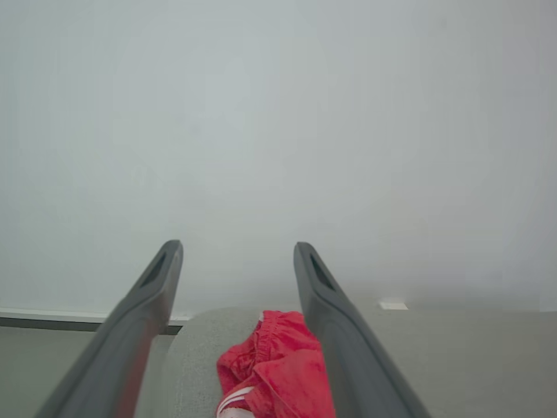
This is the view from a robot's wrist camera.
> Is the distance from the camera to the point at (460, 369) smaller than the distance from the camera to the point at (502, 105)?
Yes
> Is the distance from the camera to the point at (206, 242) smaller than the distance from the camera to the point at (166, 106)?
No
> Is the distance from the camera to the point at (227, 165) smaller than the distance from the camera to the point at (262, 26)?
No
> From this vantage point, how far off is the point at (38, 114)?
49.7cm
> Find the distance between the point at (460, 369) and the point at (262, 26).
62.7cm
